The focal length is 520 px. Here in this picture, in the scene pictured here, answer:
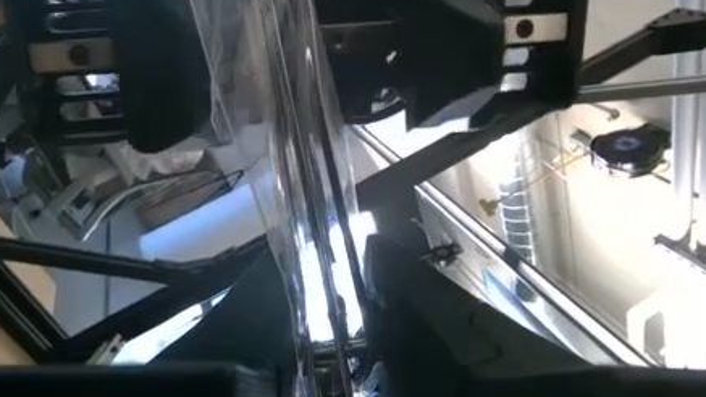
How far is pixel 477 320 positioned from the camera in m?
0.07

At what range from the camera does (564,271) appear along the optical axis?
3823 millimetres

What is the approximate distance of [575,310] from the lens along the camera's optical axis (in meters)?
2.79

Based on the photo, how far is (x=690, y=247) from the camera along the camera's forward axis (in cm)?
216.8

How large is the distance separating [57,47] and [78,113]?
2.2 cm

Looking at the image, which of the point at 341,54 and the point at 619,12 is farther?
the point at 619,12

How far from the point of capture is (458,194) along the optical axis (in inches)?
158.72

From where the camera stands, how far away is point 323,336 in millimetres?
91

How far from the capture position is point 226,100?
0.286 feet

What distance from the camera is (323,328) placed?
0.298 ft

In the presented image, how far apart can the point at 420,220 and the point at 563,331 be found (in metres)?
1.94

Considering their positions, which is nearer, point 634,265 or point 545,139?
point 634,265

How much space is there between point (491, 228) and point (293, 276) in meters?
3.76

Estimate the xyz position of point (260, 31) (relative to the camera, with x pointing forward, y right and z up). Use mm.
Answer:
(83, -15, 27)

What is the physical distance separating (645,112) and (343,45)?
2917 mm

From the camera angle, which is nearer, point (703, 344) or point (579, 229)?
point (703, 344)

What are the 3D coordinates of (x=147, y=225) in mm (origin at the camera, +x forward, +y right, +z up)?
(4413, -1796, -235)
